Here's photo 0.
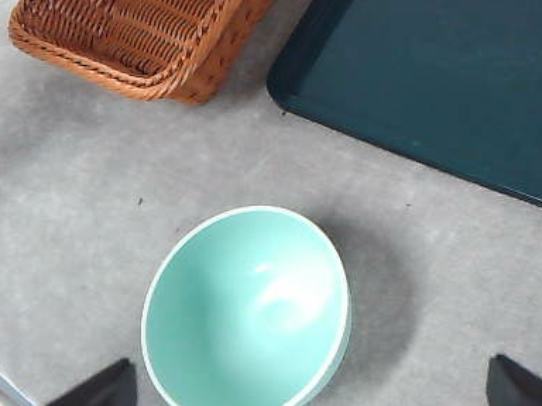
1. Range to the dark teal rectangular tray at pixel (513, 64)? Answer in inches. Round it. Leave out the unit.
15
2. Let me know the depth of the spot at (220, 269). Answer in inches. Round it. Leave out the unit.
15
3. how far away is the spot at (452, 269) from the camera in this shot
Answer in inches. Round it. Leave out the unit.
14
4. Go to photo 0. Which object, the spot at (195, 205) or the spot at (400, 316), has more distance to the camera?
spot at (195, 205)
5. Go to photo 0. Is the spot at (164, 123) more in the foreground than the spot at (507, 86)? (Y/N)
N
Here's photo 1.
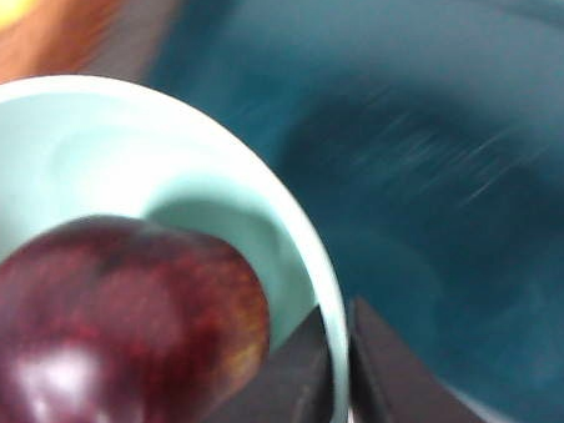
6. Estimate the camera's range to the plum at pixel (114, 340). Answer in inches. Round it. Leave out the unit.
4
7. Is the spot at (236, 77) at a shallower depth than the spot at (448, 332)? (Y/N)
N
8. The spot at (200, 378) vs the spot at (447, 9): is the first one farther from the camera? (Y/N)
N
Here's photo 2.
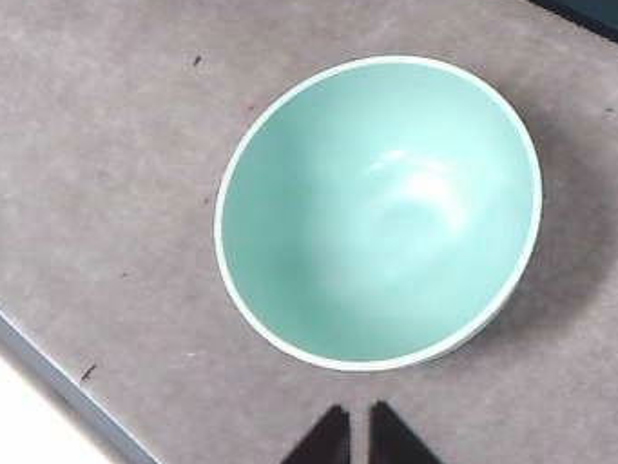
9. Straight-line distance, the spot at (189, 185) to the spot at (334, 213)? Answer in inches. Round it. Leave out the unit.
3
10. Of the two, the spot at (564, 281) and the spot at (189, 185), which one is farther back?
spot at (189, 185)
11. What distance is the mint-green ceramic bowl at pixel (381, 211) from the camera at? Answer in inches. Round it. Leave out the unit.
14
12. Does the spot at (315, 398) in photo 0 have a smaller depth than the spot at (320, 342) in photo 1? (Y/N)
N
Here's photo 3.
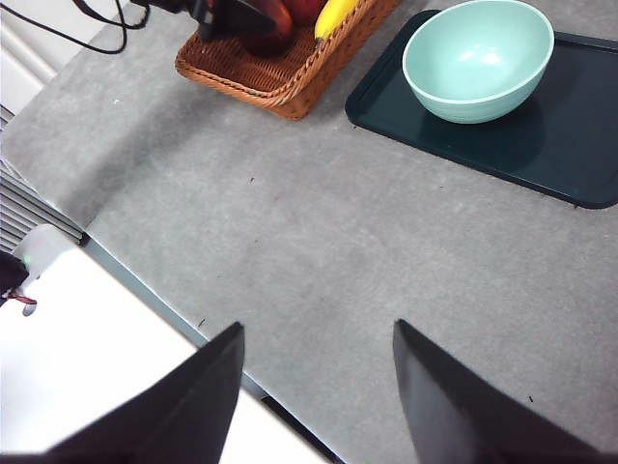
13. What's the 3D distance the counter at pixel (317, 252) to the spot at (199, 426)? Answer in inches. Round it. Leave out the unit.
12
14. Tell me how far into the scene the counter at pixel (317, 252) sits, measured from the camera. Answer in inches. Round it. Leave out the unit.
16
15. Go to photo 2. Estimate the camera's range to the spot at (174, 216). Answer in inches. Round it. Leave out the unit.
15
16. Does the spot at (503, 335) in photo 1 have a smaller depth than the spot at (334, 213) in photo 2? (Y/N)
Y
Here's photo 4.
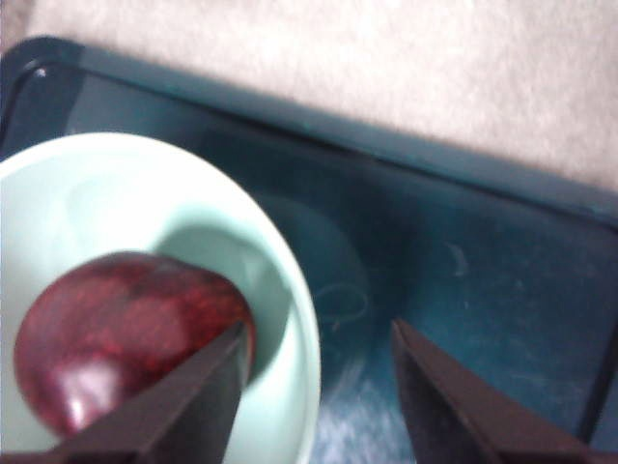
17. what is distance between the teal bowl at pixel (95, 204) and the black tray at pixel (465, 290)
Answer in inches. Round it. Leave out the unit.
5
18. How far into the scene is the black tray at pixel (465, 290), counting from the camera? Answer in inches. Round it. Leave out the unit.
6
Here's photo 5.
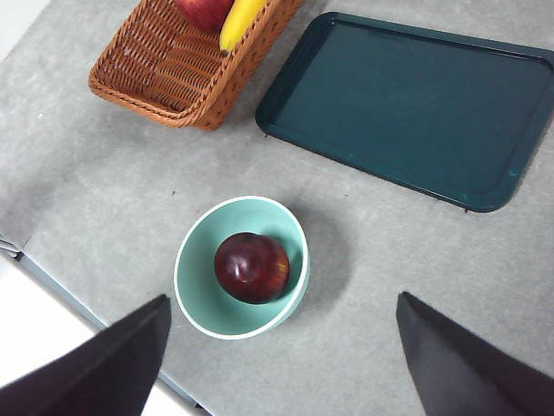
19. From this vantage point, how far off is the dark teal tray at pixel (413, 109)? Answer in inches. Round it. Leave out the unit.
15
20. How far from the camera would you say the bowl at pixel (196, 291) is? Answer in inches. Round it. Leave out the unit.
14
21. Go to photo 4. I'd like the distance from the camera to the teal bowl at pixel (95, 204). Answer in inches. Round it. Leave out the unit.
5
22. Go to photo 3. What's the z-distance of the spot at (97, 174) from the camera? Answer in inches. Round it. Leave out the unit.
22
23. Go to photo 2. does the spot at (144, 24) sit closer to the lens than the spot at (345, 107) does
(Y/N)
N
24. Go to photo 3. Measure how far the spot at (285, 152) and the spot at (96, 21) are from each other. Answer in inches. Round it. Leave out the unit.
21
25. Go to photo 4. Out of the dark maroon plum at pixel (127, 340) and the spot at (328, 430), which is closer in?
dark maroon plum at pixel (127, 340)
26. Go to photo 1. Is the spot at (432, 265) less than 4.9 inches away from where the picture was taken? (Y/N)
N
